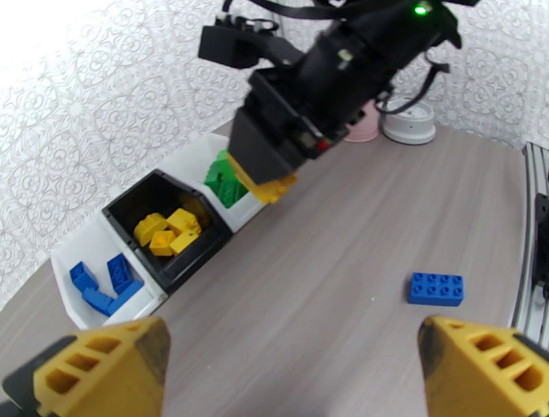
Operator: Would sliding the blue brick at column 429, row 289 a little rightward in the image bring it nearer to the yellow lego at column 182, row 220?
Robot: No
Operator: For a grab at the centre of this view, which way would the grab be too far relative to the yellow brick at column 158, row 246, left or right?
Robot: Right
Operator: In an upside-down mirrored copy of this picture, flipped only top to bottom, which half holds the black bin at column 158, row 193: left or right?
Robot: Left
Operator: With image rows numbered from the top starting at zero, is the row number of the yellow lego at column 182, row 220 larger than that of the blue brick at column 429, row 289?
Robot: No
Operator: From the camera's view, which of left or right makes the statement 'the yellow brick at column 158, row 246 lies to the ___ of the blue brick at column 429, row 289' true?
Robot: Left
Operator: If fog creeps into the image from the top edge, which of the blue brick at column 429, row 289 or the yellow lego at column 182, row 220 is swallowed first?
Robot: The yellow lego
